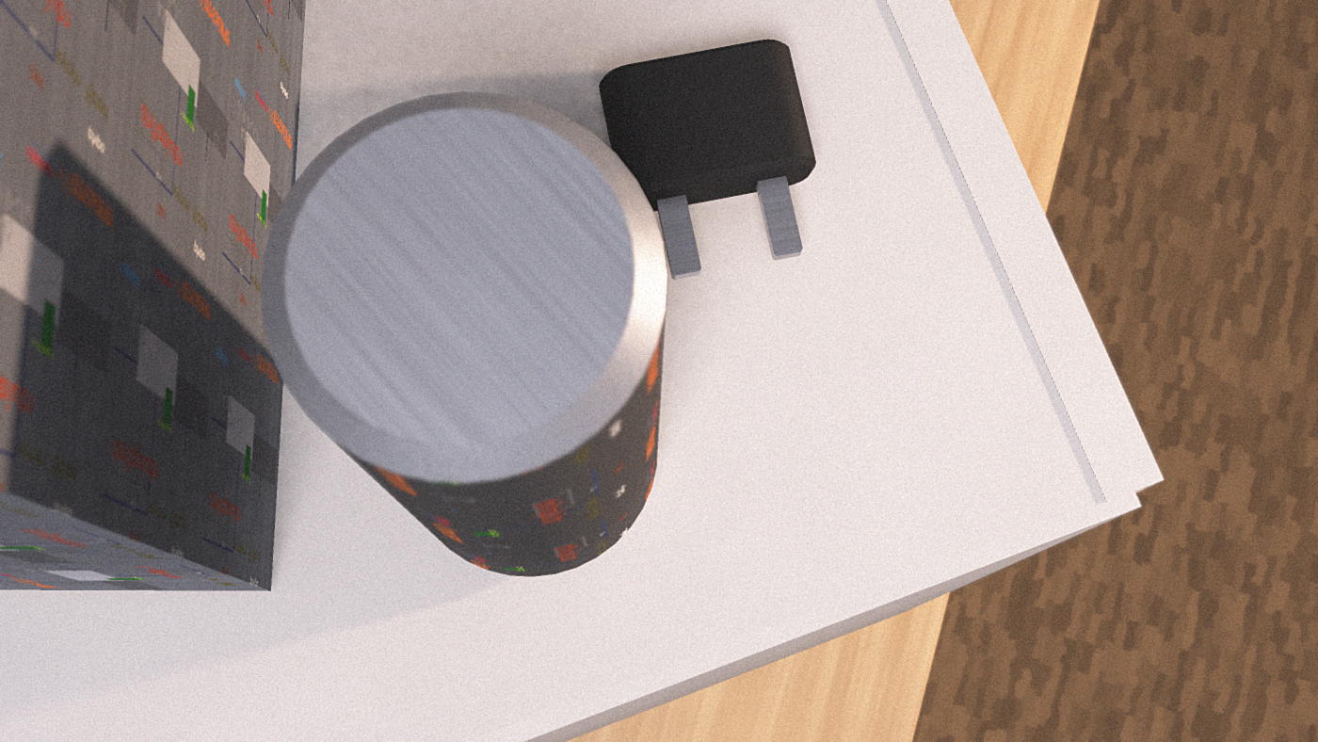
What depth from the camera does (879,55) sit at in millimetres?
351

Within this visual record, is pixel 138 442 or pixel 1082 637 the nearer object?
pixel 138 442

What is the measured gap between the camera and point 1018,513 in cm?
32.8

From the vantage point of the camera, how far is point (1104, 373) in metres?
0.34

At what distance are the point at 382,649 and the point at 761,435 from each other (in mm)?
91

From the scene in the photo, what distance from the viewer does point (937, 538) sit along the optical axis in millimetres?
327

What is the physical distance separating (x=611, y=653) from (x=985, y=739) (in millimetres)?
1204

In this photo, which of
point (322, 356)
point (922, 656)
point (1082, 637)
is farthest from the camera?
point (1082, 637)

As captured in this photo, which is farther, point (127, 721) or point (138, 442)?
point (127, 721)

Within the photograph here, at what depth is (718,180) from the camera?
0.33 meters

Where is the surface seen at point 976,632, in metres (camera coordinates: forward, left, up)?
(1.470, -0.300, -0.247)

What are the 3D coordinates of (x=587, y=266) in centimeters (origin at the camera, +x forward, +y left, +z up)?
(20.0, 0.9, 1.3)

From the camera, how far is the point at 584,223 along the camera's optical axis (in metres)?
0.20

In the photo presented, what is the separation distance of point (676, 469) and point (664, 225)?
0.05 meters

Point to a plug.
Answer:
[712, 138]

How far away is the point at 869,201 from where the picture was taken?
1.127 feet

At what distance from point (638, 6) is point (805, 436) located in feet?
0.35

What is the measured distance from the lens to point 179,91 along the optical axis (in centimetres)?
25.7
